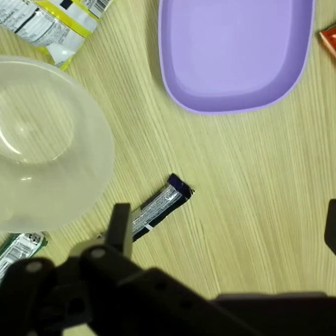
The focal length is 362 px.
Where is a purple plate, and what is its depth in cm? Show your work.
Pixel: (237, 102)
Edges: (159, 57), (307, 57)
Apparent size = 307 - 159 = 148 px
Physical size ~ 18.3 cm
Distance from the camera = focal length * physical size / apparent size = 362 * 18.3 / 148 = 44.8 cm
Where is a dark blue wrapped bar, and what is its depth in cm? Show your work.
Pixel: (162, 206)
Edges: (147, 200), (165, 217)
Apparent size = sqrt((165 - 147)**2 + (217 - 200)**2) = 25 px
Physical size ~ 3.7 cm
Distance from the camera = focal length * physical size / apparent size = 362 * 3.7 / 25 = 53.6 cm
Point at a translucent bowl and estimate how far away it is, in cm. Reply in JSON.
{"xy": [11, 144], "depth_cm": 46.0}
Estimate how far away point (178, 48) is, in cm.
43.9
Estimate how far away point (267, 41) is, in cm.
45.5
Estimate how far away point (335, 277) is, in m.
0.685
